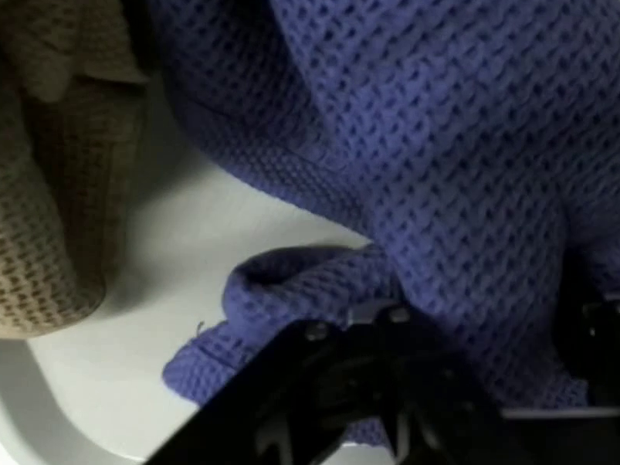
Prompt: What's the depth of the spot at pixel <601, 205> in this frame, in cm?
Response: 12.9

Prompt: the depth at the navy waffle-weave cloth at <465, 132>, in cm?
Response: 11.7

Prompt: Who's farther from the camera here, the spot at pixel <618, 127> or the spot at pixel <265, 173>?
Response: spot at pixel <265, 173>

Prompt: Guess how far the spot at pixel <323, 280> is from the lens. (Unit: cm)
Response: 15.3

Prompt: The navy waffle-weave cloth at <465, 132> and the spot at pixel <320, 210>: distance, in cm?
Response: 6.6

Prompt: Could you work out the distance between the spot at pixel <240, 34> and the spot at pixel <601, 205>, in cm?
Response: 10.0

